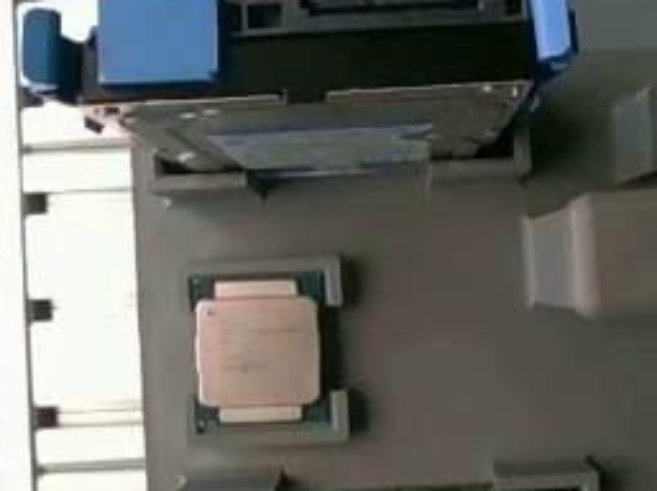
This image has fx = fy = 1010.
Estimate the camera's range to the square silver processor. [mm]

351 millimetres.

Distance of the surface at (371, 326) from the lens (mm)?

363 millimetres.

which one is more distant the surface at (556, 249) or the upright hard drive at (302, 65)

The surface at (556, 249).

